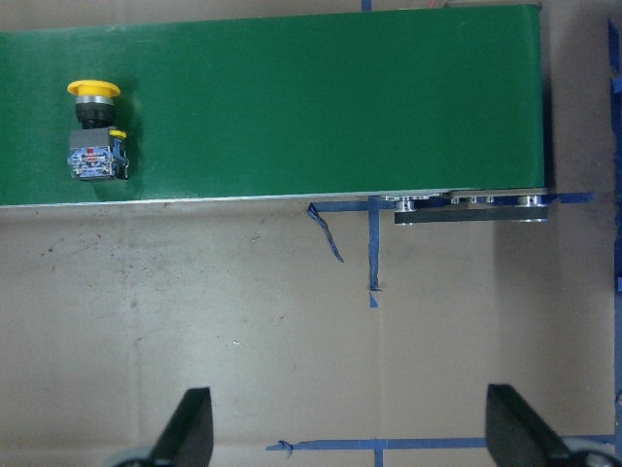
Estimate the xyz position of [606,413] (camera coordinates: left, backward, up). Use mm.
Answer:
(-293, -448, -180)

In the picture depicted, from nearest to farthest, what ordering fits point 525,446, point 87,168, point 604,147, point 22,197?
point 525,446
point 87,168
point 22,197
point 604,147

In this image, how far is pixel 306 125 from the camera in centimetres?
38.2

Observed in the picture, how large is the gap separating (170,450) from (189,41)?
356mm

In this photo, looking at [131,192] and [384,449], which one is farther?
[384,449]

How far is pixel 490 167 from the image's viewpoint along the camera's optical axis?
14.82 inches

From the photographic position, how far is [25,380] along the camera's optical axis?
47.1 centimetres

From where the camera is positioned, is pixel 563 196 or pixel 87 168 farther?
pixel 563 196

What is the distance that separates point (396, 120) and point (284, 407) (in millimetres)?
301

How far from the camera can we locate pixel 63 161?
39.2cm

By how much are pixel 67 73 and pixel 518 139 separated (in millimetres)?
388

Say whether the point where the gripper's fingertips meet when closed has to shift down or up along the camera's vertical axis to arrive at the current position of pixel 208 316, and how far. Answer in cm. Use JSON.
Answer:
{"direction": "down", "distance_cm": 2.7}

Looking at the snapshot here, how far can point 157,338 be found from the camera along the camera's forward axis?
464mm

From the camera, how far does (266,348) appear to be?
0.460 meters

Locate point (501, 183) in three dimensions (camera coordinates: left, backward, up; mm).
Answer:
(-157, -375, 42)

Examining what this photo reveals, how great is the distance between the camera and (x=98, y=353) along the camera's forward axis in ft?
1.532

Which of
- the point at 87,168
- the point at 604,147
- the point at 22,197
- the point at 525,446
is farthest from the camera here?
the point at 604,147

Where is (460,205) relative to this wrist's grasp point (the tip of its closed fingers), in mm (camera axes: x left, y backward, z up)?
(-116, -232, 82)

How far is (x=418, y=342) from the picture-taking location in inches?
17.86

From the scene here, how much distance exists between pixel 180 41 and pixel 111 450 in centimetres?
41.1

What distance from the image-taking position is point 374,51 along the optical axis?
378mm

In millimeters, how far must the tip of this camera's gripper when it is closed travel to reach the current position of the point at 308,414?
326

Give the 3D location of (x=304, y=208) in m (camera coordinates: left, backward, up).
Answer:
(0.008, -0.454, 0.025)

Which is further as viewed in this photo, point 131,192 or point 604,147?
point 604,147

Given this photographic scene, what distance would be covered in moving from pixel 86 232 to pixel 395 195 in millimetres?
313

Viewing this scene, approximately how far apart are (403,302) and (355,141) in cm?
17.2

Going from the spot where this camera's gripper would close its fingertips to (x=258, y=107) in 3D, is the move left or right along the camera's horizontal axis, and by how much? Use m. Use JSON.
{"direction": "left", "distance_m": 0.058}
